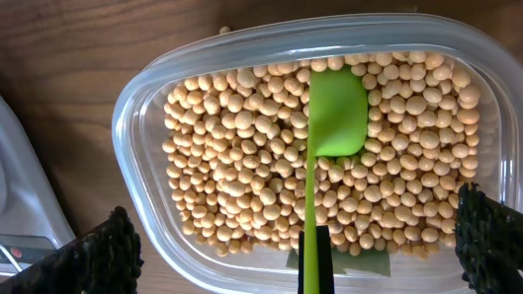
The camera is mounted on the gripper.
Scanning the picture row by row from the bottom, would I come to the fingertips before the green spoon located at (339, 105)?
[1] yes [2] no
1
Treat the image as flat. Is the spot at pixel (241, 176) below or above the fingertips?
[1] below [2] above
2
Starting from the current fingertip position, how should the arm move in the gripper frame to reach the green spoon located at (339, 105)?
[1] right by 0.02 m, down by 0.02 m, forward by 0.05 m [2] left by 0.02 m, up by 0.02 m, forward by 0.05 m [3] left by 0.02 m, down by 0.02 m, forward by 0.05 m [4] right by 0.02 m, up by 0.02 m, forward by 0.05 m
4
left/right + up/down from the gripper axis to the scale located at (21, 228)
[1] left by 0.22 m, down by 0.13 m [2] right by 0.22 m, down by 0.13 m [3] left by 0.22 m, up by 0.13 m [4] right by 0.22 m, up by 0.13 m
1
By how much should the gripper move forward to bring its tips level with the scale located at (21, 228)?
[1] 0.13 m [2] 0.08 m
1
